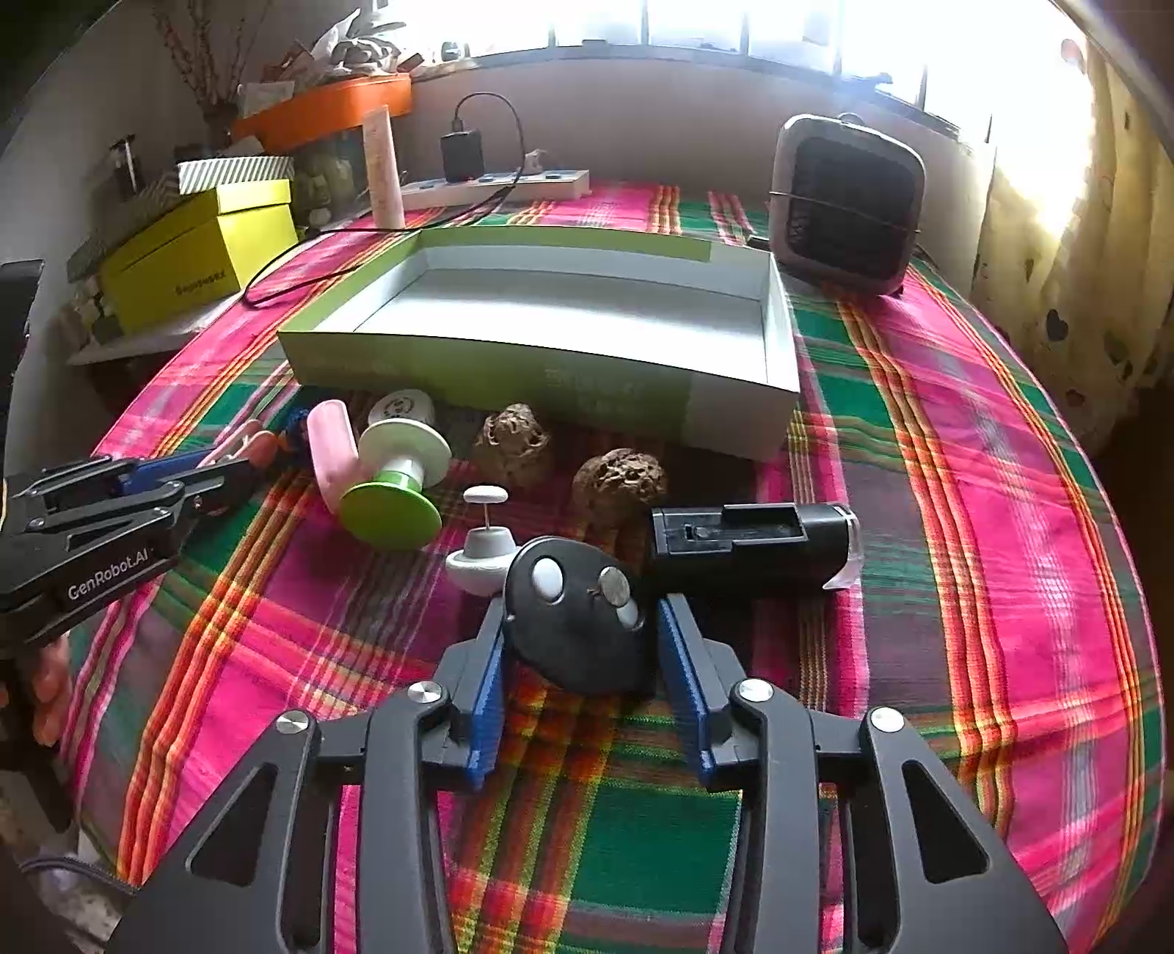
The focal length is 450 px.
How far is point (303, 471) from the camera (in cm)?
16.8
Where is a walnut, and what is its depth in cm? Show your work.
Location: (613, 488)
Edge pixels: (578, 509), (657, 461)
Apparent size = sqrt((657 - 578)^2 + (509 - 461)^2) = 92 px
True size ≈ 2.8 cm
Distance = focal length * true size / apparent size = 450 * 2.8 / 92 = 13.7 cm
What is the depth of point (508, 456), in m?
0.142
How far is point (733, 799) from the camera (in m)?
0.092
